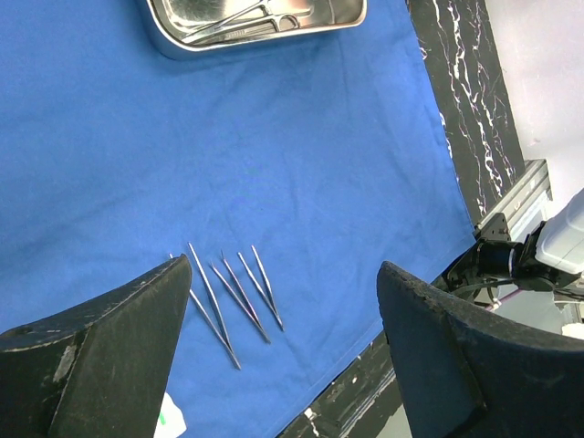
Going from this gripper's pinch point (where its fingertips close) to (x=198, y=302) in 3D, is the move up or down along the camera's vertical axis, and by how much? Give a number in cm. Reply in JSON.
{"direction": "down", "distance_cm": 5.5}

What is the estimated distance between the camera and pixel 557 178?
2.394 ft

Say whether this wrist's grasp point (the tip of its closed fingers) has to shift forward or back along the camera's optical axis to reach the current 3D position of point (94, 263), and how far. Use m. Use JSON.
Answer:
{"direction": "forward", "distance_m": 0.134}

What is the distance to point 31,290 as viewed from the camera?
0.854ft

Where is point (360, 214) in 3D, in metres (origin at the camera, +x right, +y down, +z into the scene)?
(0.094, -0.008, 0.443)

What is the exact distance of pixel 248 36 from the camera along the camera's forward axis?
34.4cm

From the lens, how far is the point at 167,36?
0.274m

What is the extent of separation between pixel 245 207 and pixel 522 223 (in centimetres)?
61.2

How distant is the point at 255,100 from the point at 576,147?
666 mm

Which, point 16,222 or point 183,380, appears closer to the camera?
point 16,222

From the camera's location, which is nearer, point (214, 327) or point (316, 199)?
point (214, 327)

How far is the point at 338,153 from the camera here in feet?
1.381

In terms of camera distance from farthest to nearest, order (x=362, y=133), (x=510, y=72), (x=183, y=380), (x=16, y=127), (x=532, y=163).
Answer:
(x=532, y=163) > (x=510, y=72) > (x=362, y=133) > (x=183, y=380) > (x=16, y=127)

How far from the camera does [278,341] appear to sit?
38.0cm

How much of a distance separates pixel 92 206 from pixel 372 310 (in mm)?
341

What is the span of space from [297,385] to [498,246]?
0.391 metres

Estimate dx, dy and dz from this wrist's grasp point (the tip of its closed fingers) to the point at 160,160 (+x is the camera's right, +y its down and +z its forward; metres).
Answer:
(-0.107, -0.072, 0.161)

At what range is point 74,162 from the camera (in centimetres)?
27.5

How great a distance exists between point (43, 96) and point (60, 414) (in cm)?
27.2

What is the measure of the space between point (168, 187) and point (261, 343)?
0.182 metres

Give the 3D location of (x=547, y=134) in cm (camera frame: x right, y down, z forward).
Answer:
(51.7, -17.1, 69.5)

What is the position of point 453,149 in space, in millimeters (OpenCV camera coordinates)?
(266, -114, 561)

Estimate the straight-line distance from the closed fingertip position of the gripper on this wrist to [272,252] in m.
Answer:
0.225

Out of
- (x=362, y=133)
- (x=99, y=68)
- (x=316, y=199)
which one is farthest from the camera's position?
(x=362, y=133)

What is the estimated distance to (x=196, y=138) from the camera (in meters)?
0.328

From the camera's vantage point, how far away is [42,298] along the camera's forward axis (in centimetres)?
26.4

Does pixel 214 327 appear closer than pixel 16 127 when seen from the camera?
No
